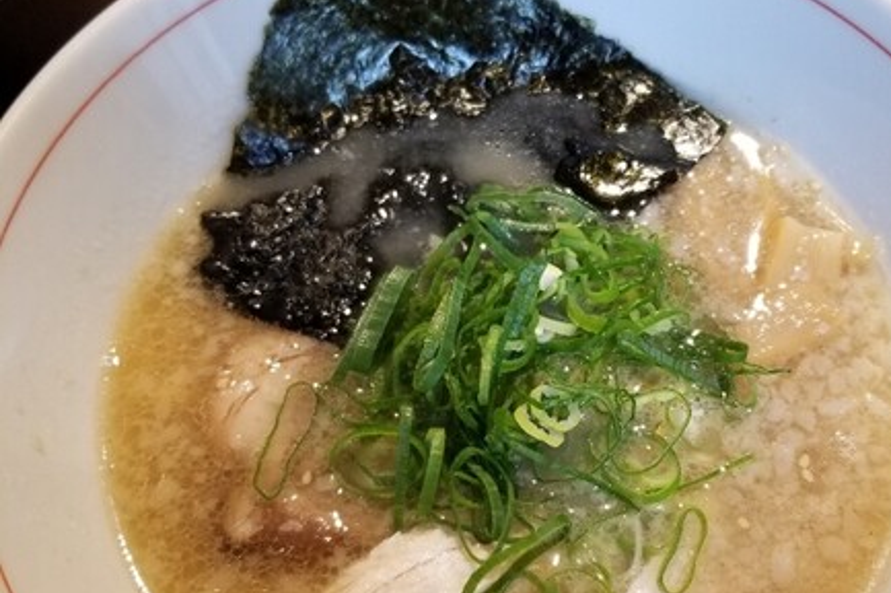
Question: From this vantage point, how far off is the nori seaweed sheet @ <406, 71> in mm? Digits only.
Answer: 349

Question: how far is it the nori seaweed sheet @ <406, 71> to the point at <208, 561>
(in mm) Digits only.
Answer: 109

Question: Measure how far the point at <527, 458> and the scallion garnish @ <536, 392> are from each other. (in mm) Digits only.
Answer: 12

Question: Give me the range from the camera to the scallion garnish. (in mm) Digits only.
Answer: 305

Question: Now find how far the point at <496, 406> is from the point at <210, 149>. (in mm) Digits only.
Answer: 86

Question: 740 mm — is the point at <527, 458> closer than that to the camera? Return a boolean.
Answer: true

